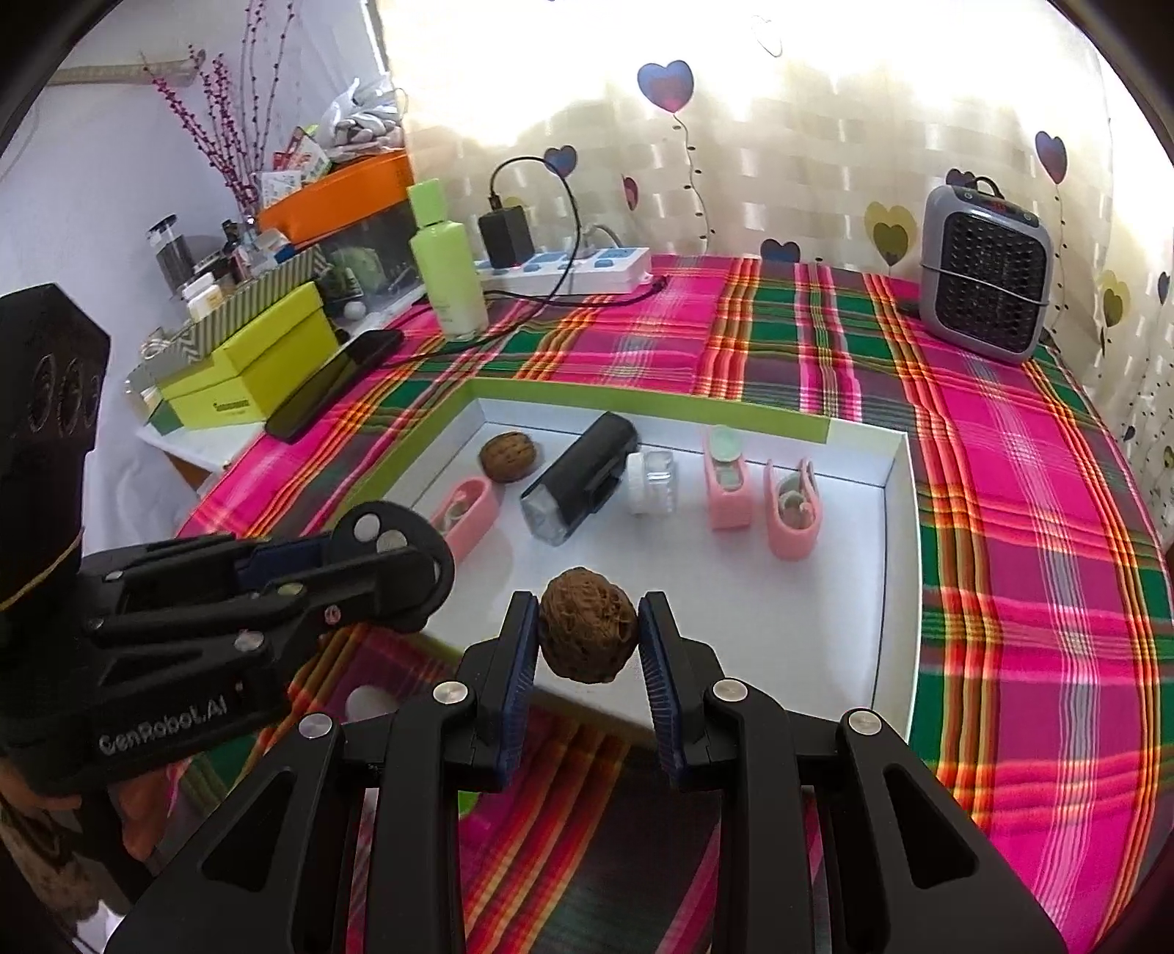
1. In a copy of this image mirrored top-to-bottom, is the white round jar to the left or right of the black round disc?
right
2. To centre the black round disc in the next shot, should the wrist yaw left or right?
left
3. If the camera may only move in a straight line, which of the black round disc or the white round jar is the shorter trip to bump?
the black round disc
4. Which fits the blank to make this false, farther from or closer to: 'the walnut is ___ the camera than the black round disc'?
closer to
